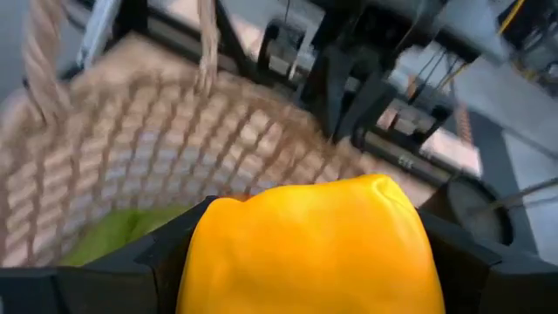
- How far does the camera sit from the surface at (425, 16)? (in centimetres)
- About 22.5 centimetres.
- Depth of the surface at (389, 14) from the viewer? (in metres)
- About 0.227 metres.
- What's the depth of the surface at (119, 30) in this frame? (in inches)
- About 17.9 inches.
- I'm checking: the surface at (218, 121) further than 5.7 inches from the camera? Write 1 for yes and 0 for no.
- 1
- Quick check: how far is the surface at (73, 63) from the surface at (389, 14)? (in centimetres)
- About 42.5 centimetres.
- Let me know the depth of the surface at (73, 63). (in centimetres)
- About 40.4 centimetres.
